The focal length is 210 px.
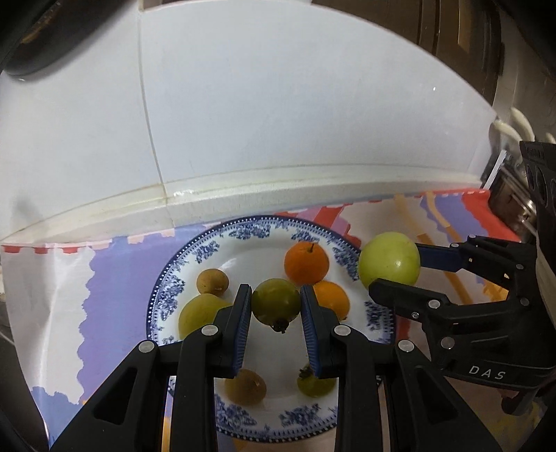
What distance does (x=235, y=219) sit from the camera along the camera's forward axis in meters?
0.23

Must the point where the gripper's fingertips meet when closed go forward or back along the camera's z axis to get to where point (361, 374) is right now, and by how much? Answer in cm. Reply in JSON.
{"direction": "back", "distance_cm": 7.8}

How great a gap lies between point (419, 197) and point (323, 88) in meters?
0.25

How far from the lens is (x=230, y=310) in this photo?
94 mm

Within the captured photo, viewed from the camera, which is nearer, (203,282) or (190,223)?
(203,282)

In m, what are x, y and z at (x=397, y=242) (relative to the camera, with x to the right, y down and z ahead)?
(0.085, 0.004, 0.131)

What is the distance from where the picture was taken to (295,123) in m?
0.20

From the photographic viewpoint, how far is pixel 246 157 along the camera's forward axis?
0.689 ft

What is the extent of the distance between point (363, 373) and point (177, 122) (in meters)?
0.22

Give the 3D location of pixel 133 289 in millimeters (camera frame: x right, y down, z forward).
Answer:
(-144, 54, 177)

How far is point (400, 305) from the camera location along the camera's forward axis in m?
0.10

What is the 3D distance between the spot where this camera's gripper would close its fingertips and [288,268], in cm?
5.6

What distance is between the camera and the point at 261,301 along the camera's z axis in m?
0.11

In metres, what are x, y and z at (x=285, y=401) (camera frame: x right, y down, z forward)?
(0.007, 0.119, 0.120)

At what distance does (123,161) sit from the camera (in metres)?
0.17

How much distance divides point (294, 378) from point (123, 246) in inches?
8.88

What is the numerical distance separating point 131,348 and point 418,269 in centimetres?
24.0

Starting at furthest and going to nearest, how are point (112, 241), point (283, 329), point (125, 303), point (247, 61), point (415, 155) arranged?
point (415, 155) → point (112, 241) → point (125, 303) → point (247, 61) → point (283, 329)

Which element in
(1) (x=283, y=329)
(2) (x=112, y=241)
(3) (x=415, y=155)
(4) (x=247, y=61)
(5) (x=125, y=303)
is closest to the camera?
(1) (x=283, y=329)

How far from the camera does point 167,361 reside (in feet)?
0.20

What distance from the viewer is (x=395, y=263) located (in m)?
0.12

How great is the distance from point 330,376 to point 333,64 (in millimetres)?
238

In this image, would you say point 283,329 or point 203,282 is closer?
point 283,329

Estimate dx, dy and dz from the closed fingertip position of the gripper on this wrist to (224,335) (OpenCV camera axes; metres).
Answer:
(-0.020, 0.004, -0.054)

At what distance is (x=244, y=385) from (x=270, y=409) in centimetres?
3.0

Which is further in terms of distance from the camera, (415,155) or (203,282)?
(415,155)

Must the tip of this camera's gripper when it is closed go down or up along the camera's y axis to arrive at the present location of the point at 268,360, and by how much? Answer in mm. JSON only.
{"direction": "down", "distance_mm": 62}
